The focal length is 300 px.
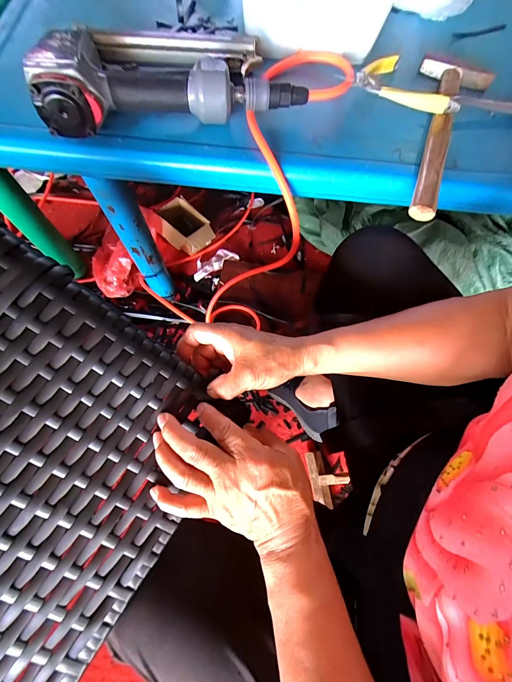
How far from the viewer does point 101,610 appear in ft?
0.799

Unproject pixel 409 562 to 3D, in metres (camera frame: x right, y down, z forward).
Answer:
(0.107, 0.155, 0.209)

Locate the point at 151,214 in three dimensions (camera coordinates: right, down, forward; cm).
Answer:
(-28.9, -35.0, 83.2)

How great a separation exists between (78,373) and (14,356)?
4.4cm

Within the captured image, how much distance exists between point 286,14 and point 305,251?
56.2cm

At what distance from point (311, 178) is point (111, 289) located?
0.638 metres

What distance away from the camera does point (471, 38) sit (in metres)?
0.461

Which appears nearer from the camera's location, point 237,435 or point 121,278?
point 237,435

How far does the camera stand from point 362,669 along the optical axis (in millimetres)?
188

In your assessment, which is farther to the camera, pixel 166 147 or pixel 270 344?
pixel 166 147

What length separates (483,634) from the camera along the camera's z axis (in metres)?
0.134

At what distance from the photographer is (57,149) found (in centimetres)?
33.9

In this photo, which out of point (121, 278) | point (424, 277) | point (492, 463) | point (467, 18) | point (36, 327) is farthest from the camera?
point (121, 278)

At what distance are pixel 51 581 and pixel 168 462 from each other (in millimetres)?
122

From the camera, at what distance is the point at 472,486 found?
0.181 meters

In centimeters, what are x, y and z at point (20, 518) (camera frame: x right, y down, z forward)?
(-17.4, 13.2, 22.3)

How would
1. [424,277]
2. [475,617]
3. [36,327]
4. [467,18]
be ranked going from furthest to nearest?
[467,18] > [424,277] > [36,327] > [475,617]

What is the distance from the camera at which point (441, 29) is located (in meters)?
0.456

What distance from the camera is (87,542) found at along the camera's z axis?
0.789ft

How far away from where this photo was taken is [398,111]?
36.4cm

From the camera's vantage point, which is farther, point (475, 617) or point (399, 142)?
point (399, 142)

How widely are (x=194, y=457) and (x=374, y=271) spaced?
0.263 meters

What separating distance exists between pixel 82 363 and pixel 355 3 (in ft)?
1.688
